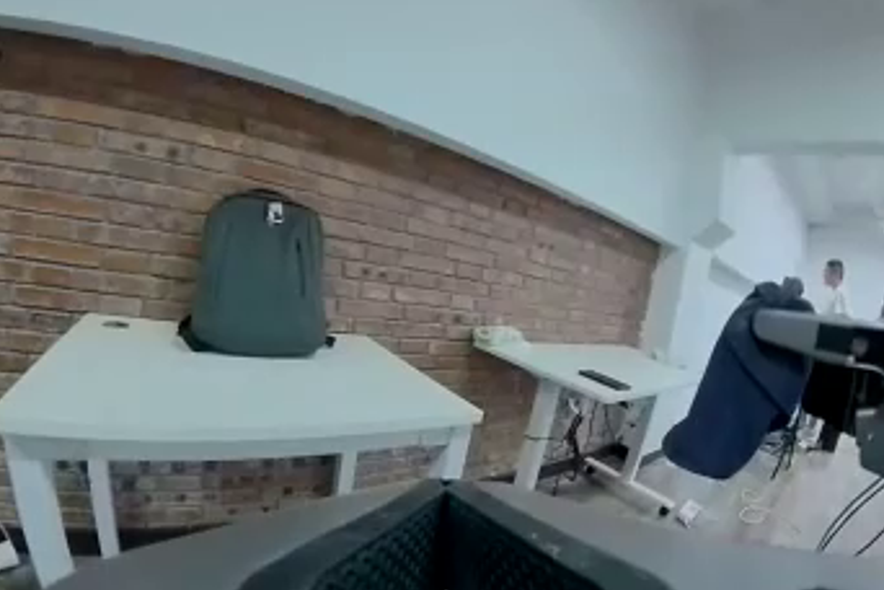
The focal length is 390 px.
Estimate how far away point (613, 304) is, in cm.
199.7
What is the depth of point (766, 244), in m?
3.026
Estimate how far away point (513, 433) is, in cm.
171.6
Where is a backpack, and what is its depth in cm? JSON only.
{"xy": [259, 301], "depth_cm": 78.2}
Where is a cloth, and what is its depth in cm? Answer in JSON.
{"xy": [748, 394], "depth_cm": 25.3}
